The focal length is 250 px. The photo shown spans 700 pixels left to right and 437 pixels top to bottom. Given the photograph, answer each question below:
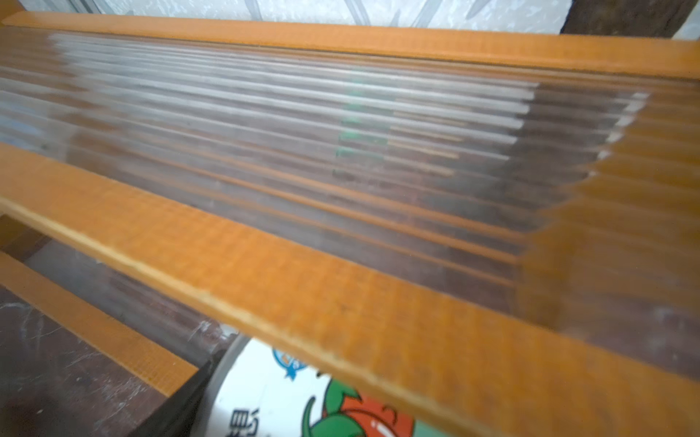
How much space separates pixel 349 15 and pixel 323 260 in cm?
43.7

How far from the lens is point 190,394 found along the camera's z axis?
0.232 ft

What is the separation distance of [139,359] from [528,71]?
27.7cm

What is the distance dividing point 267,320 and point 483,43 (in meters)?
0.138

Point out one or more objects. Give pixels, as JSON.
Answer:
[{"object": "tomato-lidded jar", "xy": [295, 401]}]

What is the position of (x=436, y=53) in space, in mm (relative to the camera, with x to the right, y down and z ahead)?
(45, -73, 115)

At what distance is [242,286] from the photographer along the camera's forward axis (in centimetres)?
5.2

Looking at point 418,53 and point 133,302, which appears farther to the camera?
point 133,302

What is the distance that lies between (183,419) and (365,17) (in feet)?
1.503

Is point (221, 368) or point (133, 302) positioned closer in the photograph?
point (221, 368)

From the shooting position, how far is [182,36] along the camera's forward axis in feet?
0.503

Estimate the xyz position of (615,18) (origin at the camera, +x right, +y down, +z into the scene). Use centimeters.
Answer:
(15.6, -10.8, 14.1)

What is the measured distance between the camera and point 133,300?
0.731 ft

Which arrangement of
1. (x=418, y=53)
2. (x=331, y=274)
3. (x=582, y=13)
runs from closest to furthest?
(x=331, y=274), (x=418, y=53), (x=582, y=13)

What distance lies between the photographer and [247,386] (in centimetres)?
7.3

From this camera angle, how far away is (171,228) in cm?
6.3

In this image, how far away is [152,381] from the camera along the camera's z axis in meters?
0.164

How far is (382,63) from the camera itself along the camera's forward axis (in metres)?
0.120
